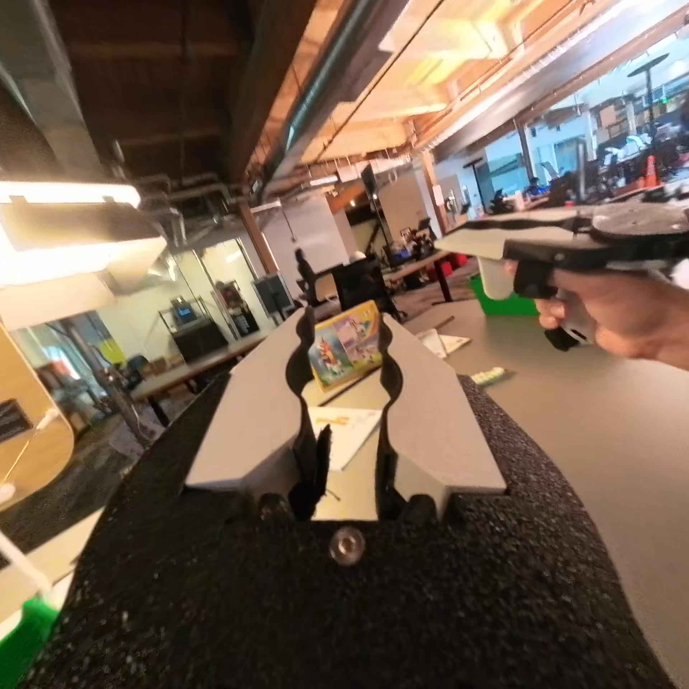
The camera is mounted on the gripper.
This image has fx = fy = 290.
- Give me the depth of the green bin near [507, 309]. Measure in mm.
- Close to 648 millimeters.
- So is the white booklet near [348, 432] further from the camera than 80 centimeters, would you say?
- nope
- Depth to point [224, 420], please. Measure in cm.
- Maybe 7.8 centimeters.
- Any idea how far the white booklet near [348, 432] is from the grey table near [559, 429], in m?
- 0.267 meters or so.
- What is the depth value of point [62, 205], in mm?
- About 395 millimeters.
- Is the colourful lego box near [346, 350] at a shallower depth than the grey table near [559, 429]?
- nope
